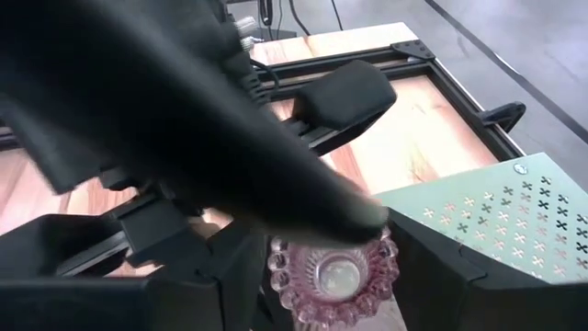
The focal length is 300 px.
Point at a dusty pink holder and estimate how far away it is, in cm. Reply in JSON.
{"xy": [332, 283], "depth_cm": 8.8}
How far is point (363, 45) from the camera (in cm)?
58.9
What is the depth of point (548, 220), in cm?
19.9
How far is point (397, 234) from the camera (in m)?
0.085
